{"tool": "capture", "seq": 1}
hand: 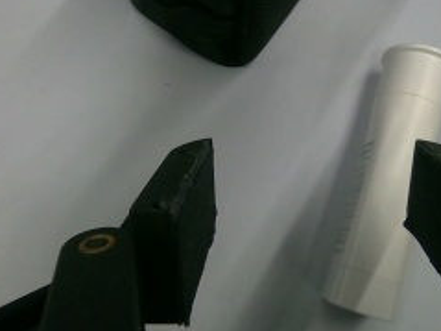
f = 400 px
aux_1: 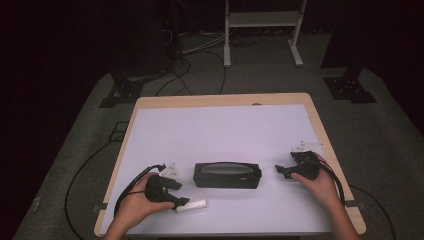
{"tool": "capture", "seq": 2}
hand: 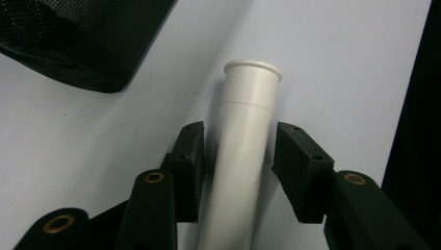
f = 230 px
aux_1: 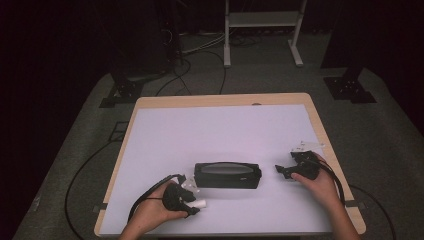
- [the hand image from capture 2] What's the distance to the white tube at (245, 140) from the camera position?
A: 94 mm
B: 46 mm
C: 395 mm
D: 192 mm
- A
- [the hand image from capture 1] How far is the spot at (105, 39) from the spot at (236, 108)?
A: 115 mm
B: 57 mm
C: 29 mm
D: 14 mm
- B
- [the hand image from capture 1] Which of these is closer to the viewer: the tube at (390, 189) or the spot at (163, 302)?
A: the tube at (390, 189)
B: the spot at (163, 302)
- B
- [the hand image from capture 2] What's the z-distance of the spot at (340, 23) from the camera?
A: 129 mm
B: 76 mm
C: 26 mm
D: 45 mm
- A
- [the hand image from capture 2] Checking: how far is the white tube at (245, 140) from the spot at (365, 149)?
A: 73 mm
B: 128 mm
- A
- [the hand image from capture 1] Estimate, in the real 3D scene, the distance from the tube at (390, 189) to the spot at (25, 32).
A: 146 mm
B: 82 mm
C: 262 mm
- A
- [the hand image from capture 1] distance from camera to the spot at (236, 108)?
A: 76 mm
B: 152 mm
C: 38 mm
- B
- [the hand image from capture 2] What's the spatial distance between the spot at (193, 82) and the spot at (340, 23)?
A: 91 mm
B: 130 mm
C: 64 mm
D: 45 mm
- A
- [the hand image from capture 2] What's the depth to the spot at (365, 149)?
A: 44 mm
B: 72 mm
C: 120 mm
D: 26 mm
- C
